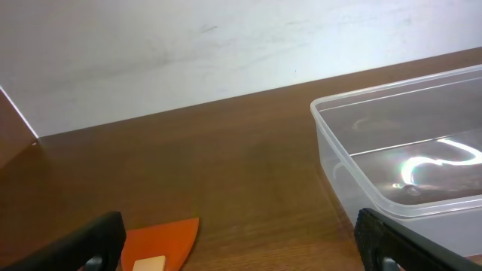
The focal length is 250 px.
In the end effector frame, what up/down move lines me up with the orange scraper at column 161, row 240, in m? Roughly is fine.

0.16 m down in the tool frame.

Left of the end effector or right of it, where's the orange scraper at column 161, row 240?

Left, judging by the image.

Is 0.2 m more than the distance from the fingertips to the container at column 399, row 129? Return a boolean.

False

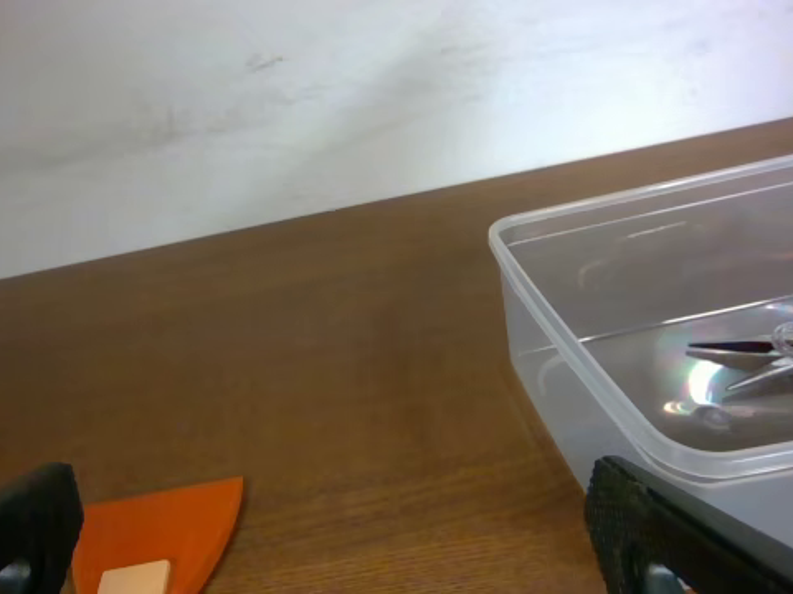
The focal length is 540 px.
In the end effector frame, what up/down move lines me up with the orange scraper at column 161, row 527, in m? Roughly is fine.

0.16 m down in the tool frame.

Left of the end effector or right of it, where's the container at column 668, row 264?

Right, judging by the image.

